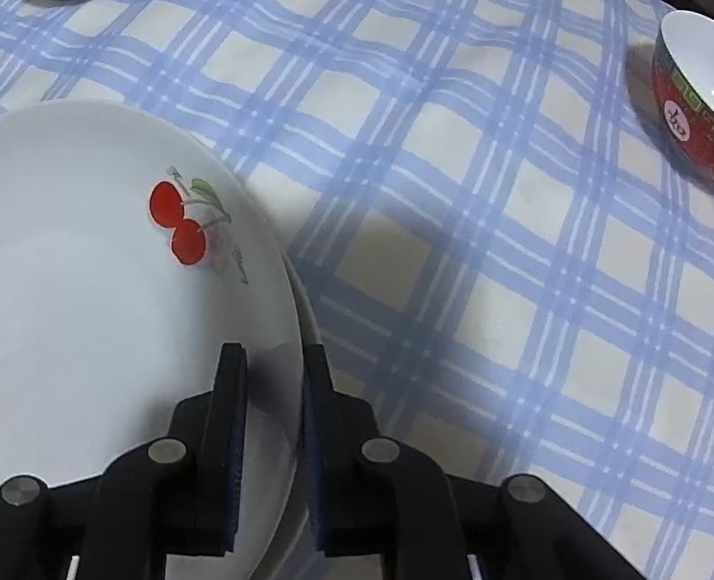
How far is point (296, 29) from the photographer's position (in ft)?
0.675

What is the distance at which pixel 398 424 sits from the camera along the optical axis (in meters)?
0.163

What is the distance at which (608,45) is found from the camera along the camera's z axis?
234 millimetres

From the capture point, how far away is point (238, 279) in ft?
0.434

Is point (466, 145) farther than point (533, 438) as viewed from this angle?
Yes

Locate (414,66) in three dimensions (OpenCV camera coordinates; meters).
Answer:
(0.030, -0.104, 0.207)

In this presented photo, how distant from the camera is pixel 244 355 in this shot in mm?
116

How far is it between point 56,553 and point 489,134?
209 millimetres

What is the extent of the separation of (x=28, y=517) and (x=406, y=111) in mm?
196

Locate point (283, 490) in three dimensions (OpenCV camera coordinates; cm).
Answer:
(-1.6, 4.8, 10.7)

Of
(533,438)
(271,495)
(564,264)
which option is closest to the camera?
(271,495)

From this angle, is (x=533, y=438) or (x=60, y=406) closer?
(x=60, y=406)

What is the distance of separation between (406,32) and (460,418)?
18.2cm

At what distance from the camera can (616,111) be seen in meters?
0.219

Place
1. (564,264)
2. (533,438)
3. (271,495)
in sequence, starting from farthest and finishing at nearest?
(564,264) > (533,438) > (271,495)

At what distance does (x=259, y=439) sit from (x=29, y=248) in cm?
11.5

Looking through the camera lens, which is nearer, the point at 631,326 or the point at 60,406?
the point at 60,406

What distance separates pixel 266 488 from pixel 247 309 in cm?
4.9

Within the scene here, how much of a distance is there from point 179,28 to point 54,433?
190 millimetres

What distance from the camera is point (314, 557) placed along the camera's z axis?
5.76 inches

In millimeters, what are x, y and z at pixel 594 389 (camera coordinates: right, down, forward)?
(97, 42, 174)

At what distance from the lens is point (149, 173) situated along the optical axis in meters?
0.139

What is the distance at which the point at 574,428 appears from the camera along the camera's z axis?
16.9 cm
